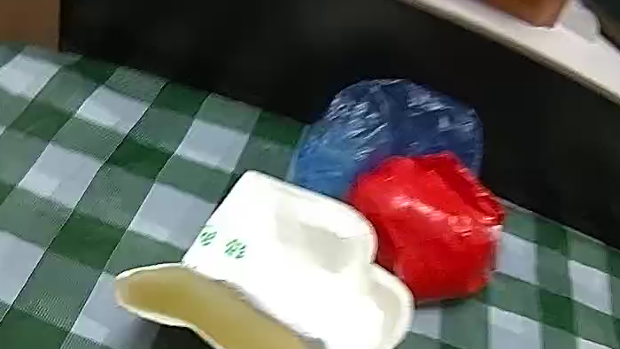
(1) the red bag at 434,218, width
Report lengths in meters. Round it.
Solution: 0.08
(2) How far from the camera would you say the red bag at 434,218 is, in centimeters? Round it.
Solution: 24
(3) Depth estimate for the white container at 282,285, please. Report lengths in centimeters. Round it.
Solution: 23
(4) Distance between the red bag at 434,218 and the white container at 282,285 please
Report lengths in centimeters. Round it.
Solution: 8
